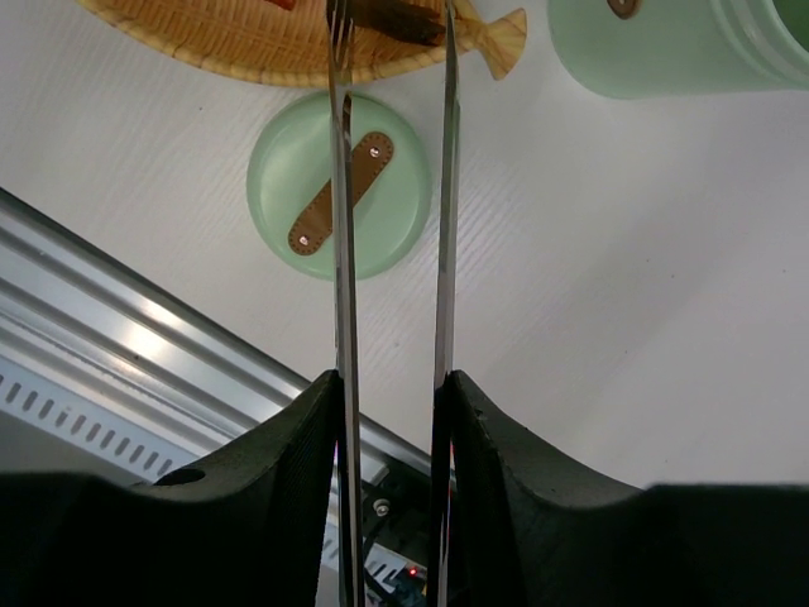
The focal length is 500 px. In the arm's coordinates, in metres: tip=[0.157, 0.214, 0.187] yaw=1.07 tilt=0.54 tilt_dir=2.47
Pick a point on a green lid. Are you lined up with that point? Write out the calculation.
Green lid: at (291, 161)
Where the gripper would land: (369, 253)
Offset right in the picture: about -0.043 m
Offset up in the picture: about 0.053 m
Picture right, in the arm's axes = (cos(yaw), sin(yaw)) = (cos(1.07), sin(1.07)) = (0.480, 0.877)
Picture up, in the arm's axes = (-sin(yaw), cos(yaw)) = (-0.877, 0.480)
Move = offset right * picture right + offset up * picture up = -0.043 * (0.480, 0.877) + 0.053 * (-0.877, 0.480) = (-0.067, -0.012) m
Goal = tip + move = (0.157, 0.214) + (-0.067, -0.012) = (0.090, 0.202) m
Distance to move = sqrt((-0.067)^2 + (-0.012)^2) = 0.068 m
Lined up (within 0.02 m)? 0.068 >= 0.02, so no
